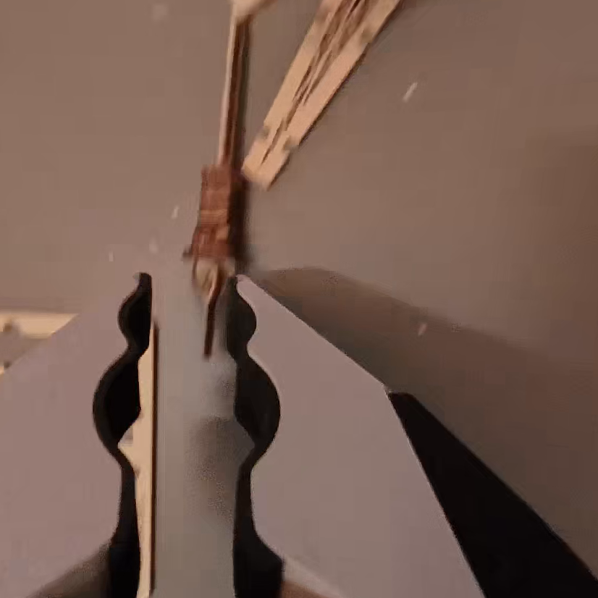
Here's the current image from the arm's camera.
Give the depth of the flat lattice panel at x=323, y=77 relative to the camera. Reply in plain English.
It's roughly 6.8 in from the lens.

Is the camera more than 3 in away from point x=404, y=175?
Yes

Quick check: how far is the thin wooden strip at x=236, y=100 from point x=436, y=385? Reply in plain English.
Estimated: 3.9 in.

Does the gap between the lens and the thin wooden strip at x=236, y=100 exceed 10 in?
No

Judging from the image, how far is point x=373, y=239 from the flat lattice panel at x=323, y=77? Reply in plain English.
Roughly 1.9 in in a straight line.

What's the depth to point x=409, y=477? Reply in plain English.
Looks like 3.3 in.

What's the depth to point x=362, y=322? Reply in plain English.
Approximately 6.8 in.

